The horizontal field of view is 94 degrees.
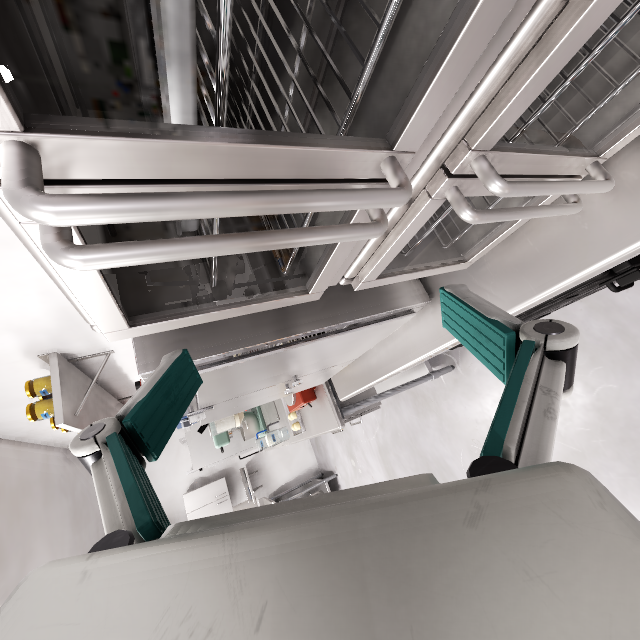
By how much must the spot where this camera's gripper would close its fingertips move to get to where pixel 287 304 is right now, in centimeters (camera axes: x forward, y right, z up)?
(25.1, -4.3, 3.1)

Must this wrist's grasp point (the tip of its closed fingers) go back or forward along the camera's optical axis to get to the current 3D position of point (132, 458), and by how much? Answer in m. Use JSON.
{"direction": "back", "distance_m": 0.063}

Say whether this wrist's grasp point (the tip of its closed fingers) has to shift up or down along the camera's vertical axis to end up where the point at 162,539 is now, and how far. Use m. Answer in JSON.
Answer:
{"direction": "down", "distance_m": 0.028}

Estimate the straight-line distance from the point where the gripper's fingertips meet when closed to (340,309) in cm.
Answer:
45.7

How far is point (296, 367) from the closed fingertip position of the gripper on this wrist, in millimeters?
601

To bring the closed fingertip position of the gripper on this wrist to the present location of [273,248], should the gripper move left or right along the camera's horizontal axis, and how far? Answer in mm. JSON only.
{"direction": "left", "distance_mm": 30}

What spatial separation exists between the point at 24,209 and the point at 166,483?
4.625 meters

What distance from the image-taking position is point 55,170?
0.155 metres

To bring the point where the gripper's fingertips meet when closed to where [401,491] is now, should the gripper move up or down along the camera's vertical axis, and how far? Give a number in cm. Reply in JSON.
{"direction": "down", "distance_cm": 1.9}

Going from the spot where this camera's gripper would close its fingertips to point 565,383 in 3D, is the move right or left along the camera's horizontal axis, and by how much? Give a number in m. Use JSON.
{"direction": "right", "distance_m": 0.089}

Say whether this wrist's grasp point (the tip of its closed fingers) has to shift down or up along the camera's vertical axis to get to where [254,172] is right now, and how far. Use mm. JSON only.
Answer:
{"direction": "up", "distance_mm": 109}

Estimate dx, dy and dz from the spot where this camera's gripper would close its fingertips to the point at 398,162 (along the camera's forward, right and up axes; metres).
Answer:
(0.062, 0.064, 0.133)

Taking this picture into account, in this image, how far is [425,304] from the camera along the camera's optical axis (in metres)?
0.731

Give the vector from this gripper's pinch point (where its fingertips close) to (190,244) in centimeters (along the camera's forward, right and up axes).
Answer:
(1.2, -7.7, 5.6)

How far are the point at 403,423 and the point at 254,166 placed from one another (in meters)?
2.545

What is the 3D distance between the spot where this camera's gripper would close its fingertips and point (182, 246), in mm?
98

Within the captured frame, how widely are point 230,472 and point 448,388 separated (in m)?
3.388

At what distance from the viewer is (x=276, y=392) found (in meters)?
1.022

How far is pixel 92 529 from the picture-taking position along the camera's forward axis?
2.934 m

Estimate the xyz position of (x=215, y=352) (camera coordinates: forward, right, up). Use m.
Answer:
(0.504, -0.176, -0.055)
